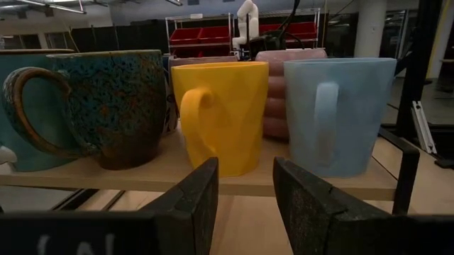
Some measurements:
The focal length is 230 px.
The width across the handle at <325, 112> works out to 1.4 cm.
Along the camera's viewing axis, the dark mug at <109, 82> is 19.3 cm out.
Relative to the camera, the blue mug at <338, 87> sits at a depth of 16.1 cm.
From the viewpoint of this photo, the handle at <325, 112> is 15.7 cm away.
